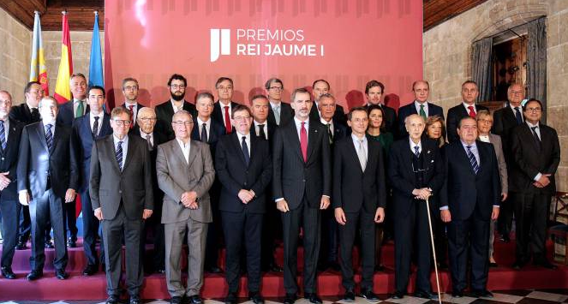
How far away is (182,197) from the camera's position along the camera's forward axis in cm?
434

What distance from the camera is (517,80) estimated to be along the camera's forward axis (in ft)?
26.8

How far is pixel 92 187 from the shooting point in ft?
14.2

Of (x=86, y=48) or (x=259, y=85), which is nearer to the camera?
(x=259, y=85)

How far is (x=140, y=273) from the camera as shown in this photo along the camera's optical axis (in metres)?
4.51

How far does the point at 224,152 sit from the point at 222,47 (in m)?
2.03

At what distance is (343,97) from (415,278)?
2.31m

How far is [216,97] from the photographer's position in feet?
20.3

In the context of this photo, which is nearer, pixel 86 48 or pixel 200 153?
pixel 200 153

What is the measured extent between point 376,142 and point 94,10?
735 cm

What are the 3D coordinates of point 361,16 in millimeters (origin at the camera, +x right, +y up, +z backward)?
(898, 1578, -6362)

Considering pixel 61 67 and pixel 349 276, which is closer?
pixel 349 276

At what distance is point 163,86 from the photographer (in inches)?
239

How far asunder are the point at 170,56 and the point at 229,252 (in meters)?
2.59

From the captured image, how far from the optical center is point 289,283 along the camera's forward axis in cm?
459

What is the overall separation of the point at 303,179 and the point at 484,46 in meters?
5.42

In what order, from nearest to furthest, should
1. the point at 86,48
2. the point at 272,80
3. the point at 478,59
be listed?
the point at 272,80
the point at 478,59
the point at 86,48

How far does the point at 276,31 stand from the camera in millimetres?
6222

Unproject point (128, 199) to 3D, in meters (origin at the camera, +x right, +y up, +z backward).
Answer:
(-1.25, -0.38, -4.33)

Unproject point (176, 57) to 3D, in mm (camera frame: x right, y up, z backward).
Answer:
(-1218, 1063, -6098)

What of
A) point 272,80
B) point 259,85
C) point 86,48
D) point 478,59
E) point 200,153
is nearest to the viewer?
point 200,153

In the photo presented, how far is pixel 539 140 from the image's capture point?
5.41m

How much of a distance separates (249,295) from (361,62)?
10.1 ft
